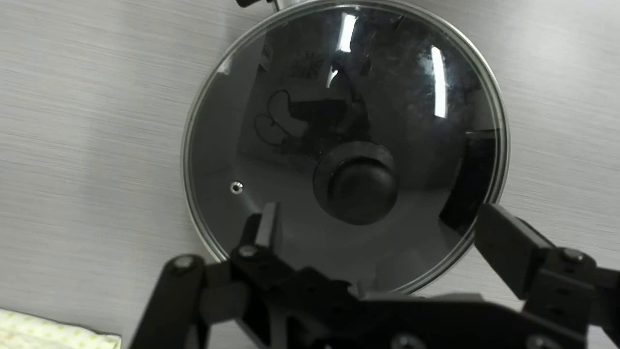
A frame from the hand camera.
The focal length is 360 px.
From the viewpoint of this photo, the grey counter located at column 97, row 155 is 14in away.
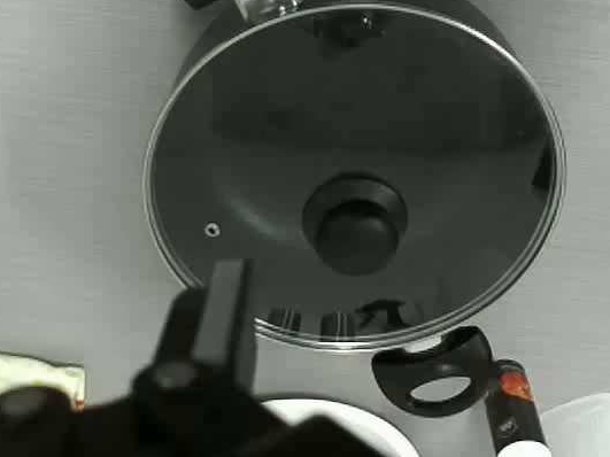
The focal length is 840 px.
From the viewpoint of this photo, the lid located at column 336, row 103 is 19in away.
